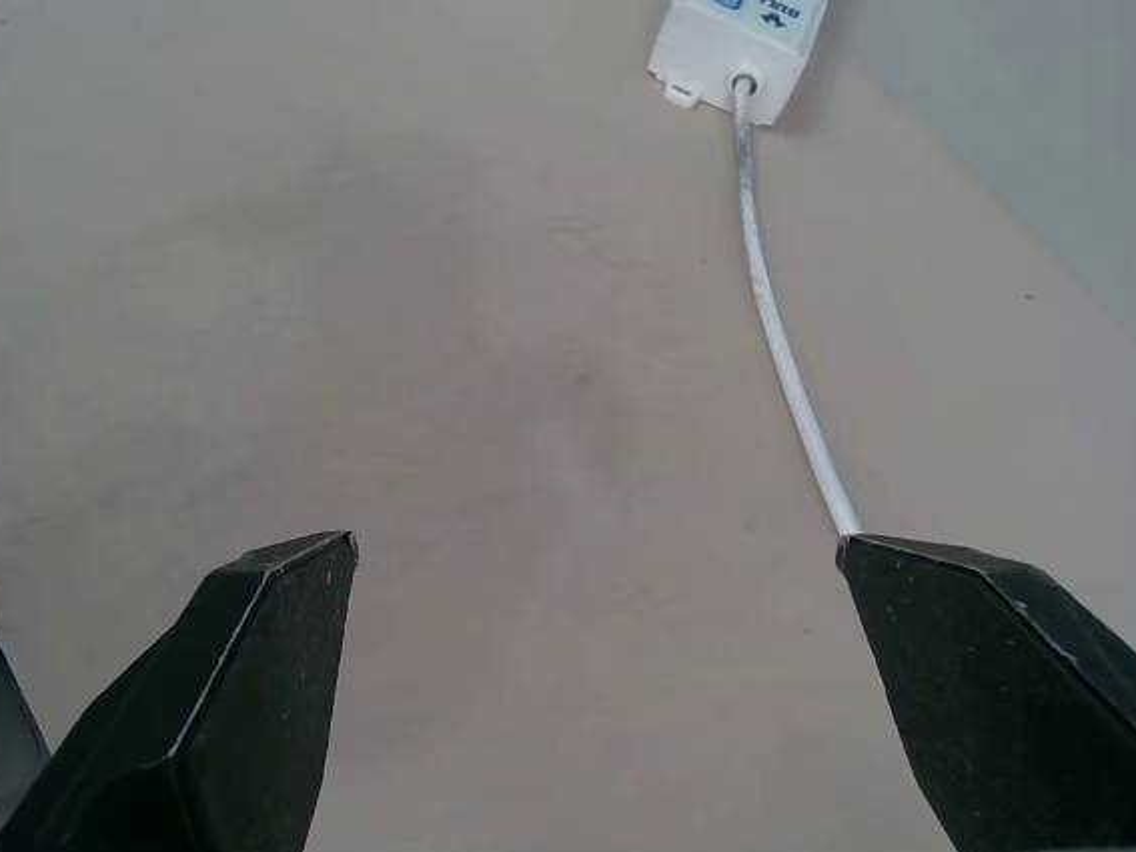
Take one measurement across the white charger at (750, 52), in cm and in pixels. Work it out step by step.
Physical size ≈ 5.9 cm
Edges: (660, 31), (804, 65)
Size in the image = √((804 − 660)² + (65 − 31)²) = 148 px
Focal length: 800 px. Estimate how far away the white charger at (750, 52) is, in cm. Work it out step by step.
Depth = focal length × physical size / size in the image = 800 × 5.9 / 148 = 31.9 cm
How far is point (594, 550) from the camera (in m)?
0.243
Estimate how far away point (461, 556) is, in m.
0.228
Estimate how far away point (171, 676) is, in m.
0.065
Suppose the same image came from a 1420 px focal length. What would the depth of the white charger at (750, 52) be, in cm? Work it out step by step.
Depth = focal length × physical size / size in the image = 1420 × 5.9 / 148 = 56.6 cm
